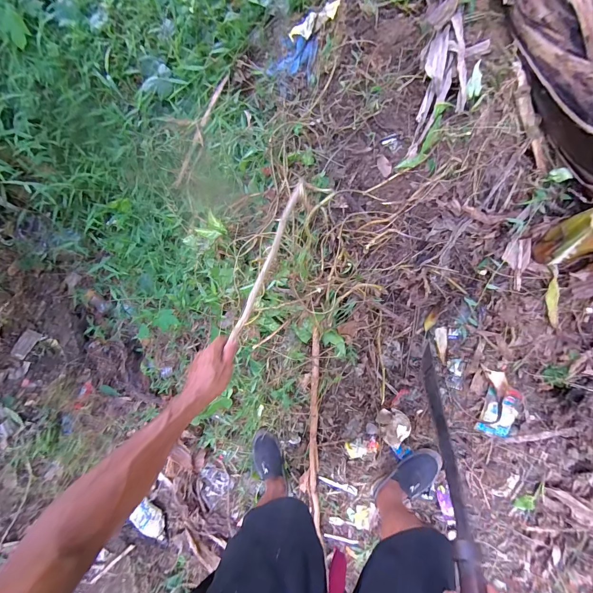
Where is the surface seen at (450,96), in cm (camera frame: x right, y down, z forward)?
(40.6, -52.8, 83.9)

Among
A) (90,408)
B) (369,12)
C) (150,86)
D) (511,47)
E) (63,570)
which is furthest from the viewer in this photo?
(90,408)

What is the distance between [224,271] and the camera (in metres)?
1.092

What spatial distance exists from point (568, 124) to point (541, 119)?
4.35 inches

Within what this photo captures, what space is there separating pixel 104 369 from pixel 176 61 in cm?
119.8

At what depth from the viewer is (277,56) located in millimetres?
1086

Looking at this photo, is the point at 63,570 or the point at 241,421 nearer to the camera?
the point at 63,570

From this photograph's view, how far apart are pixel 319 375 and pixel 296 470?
36.1 centimetres

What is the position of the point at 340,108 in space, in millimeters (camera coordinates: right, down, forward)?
(140, -600, 1017)

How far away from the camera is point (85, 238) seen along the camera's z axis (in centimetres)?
129.4

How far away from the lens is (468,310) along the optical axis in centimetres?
92.5

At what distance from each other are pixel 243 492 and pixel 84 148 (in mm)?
1435

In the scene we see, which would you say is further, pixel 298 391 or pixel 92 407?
pixel 92 407

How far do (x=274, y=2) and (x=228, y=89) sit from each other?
11.82 inches

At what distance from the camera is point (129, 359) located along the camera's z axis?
4.394 feet

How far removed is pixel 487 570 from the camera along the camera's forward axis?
100.8 centimetres

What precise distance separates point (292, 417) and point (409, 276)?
2.127 ft

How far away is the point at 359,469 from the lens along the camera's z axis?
1098 mm

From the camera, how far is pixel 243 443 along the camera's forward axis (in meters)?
1.163

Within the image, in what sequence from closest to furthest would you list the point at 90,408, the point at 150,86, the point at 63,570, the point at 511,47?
the point at 63,570, the point at 511,47, the point at 150,86, the point at 90,408

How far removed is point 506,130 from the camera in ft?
2.711

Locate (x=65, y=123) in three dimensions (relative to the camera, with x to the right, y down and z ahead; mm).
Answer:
(-844, -634, 1166)

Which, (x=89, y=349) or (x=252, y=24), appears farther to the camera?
(x=89, y=349)
